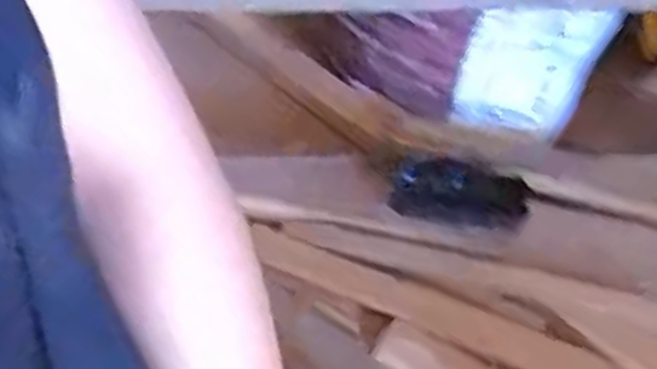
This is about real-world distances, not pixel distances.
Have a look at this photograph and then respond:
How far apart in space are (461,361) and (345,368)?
88mm

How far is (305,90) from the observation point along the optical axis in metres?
0.880

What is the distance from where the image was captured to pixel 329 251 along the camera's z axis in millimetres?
720

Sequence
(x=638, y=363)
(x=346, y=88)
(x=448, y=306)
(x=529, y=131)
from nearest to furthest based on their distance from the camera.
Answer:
(x=638, y=363) → (x=448, y=306) → (x=529, y=131) → (x=346, y=88)

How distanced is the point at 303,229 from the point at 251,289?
0.342 meters

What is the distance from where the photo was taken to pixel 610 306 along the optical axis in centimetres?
64.1

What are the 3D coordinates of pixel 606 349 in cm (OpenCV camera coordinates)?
(20.5, 12.1, 62.6)

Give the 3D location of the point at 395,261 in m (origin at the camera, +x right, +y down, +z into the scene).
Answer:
(0.055, 0.064, 0.702)

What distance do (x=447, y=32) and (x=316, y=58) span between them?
0.193m

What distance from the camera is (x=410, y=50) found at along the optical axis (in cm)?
80.6

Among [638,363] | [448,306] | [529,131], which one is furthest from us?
[529,131]

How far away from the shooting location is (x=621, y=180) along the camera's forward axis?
2.416 feet

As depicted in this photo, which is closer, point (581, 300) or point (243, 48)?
point (581, 300)

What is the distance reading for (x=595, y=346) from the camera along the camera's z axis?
0.629 meters

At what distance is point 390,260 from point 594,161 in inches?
8.18

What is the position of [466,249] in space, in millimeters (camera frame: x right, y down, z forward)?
(112, 53, 686)

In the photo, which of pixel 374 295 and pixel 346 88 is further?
pixel 346 88

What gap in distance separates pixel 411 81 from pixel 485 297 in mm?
251

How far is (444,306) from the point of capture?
26.74 inches

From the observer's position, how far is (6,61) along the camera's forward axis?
0.252 meters

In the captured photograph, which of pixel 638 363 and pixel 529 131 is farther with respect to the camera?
pixel 529 131

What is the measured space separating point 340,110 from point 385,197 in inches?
6.33

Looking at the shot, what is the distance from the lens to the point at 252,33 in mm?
928
